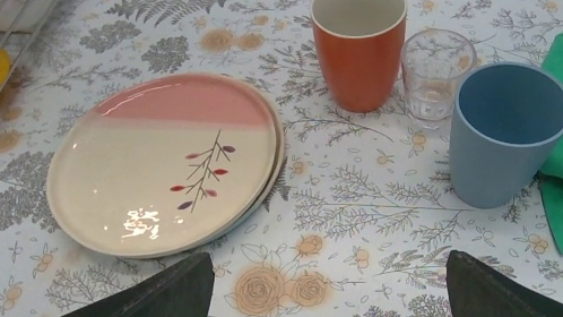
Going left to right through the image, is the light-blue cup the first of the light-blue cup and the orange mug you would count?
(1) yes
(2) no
2
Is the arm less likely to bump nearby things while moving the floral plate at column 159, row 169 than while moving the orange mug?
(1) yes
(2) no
2
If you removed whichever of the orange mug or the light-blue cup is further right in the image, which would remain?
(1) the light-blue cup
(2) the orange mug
2
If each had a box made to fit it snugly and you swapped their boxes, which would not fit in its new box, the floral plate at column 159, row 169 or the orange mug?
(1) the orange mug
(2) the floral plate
2
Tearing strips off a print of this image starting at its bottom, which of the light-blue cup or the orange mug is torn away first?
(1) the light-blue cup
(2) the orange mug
1
